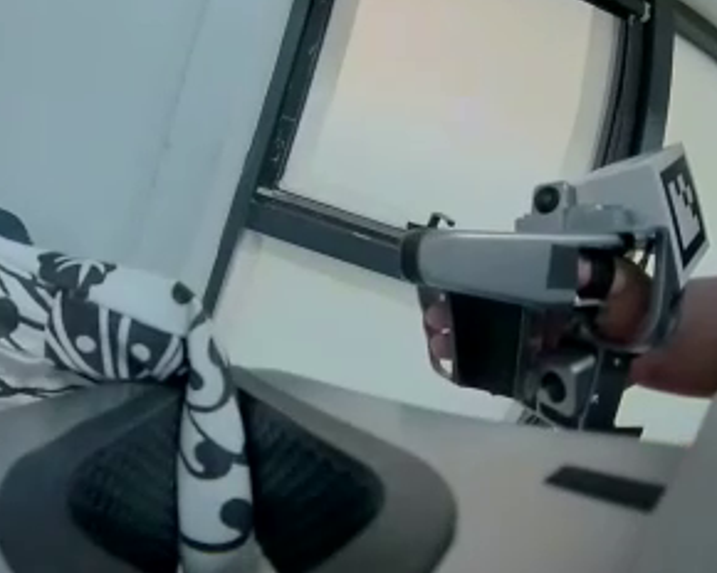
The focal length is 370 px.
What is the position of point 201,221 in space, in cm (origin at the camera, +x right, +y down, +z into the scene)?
(-22.6, -9.1, 51.3)

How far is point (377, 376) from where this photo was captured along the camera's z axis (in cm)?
103.1

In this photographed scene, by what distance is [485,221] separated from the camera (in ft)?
3.16

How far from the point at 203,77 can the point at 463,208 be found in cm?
69.1

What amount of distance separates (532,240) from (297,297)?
0.80 metres

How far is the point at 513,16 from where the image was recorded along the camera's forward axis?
2.650 feet

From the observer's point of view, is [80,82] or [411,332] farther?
[411,332]

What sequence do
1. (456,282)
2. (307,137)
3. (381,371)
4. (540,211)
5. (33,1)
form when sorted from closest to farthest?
1. (456,282)
2. (540,211)
3. (33,1)
4. (307,137)
5. (381,371)

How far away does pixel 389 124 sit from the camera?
33.50 inches

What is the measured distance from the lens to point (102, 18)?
398 mm

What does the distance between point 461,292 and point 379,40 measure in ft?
2.70

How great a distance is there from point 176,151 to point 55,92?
10.73 inches

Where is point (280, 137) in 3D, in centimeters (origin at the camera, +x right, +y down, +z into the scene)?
(-15.2, -31.6, 75.0)

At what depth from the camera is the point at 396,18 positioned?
2.524 ft

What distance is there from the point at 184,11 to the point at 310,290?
67.8 centimetres

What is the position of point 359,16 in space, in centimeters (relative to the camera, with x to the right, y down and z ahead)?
(4.9, -61.8, 75.8)

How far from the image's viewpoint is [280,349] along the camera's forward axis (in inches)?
38.59

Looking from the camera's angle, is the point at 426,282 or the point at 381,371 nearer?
the point at 426,282

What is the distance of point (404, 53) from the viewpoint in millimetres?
800

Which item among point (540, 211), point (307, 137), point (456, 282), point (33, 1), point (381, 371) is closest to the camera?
point (456, 282)

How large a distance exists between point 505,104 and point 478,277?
2.863ft

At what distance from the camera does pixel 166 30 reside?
0.43m

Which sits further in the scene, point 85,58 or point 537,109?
point 537,109
